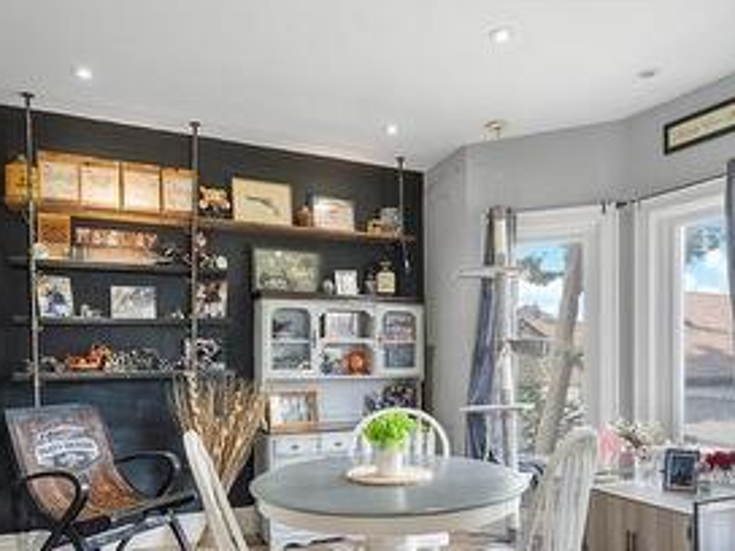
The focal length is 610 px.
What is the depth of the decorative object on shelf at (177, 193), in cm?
395.1
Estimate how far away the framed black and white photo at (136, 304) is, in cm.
390.0
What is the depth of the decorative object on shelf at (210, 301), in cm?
409.0
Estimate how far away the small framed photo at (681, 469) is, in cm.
316.8
